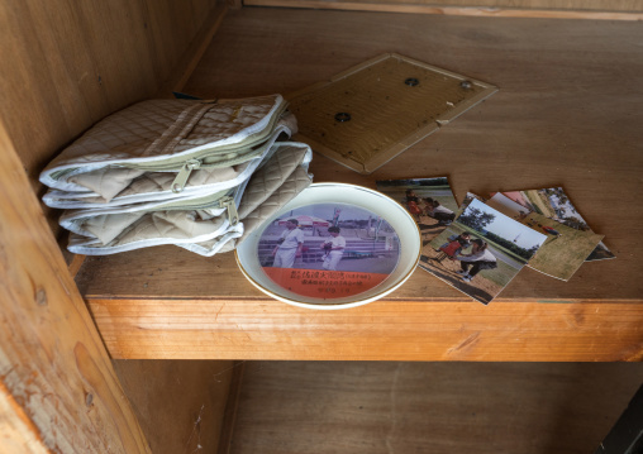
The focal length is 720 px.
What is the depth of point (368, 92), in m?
0.966
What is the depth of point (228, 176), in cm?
62.9
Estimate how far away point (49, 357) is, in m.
0.570
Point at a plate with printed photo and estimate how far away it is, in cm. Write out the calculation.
Pixel: (332, 248)
Edges: (238, 263), (419, 235)
Size in the image = sqrt((419 - 238)^2 + (263 - 235)^2) = 183 px
True size ≈ 17.8 cm
Distance = focal length * true size / size in the image = 720 * 17.8 / 183 = 70.0 cm
